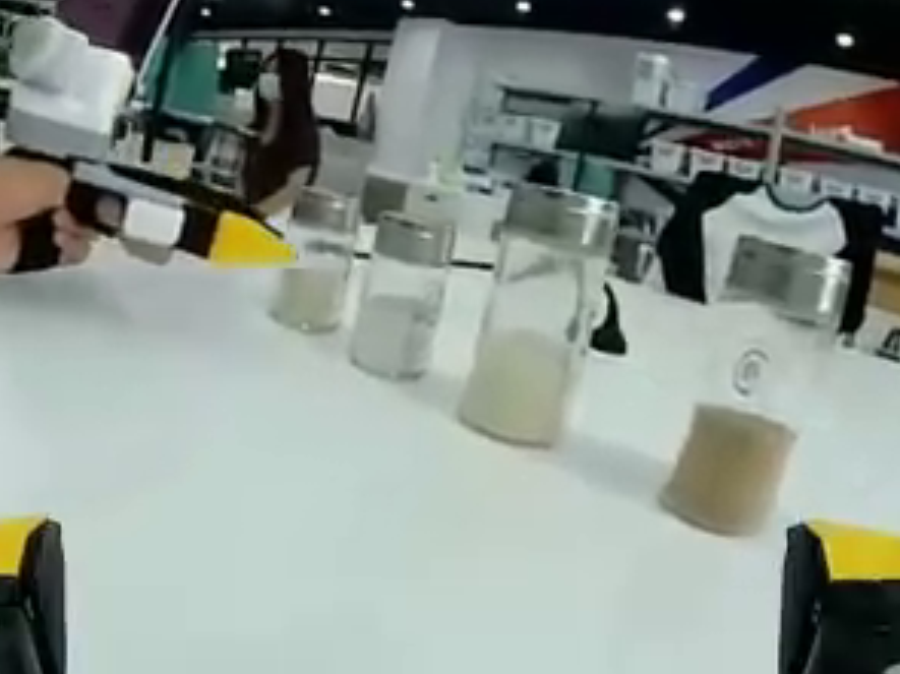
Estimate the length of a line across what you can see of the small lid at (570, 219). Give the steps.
Actual size ~ 4.9 cm
Endpoints: (512, 204), (615, 232)
Size in the image = sqrt((615 - 512)**2 + (232 - 204)**2) = 107 px
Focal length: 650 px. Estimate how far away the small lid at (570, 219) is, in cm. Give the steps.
Depth = focal length * actual size / size in the image = 650 * 4.9 / 107 = 29.8 cm
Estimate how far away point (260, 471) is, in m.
0.221
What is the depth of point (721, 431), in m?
0.235
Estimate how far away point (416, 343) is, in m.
0.352
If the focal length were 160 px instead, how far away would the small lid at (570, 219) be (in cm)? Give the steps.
Depth = focal length * actual size / size in the image = 160 * 4.9 / 107 = 7.3 cm
